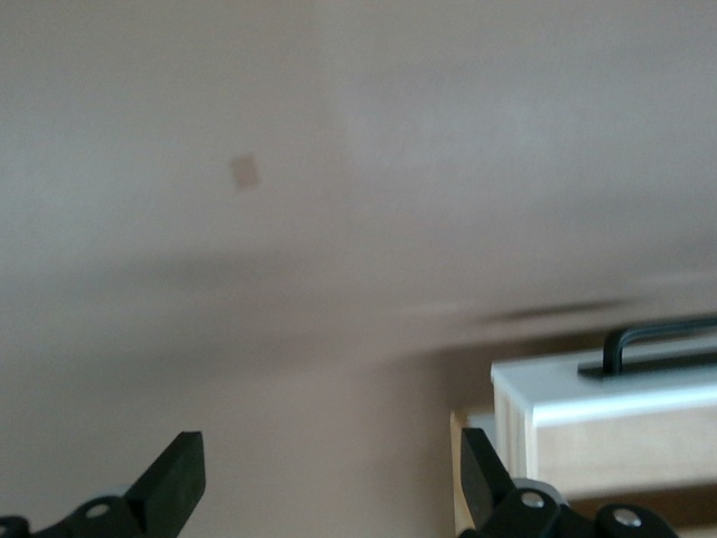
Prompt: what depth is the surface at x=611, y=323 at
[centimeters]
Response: roughly 46.8 cm

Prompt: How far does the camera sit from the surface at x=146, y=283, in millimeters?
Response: roughly 428 mm

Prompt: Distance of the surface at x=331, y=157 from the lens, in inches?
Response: roughly 16.5 in

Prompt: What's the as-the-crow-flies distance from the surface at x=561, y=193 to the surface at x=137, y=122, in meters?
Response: roughly 0.418 m

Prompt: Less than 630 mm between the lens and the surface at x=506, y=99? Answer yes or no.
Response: yes

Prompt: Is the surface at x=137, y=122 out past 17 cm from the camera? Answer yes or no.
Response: yes

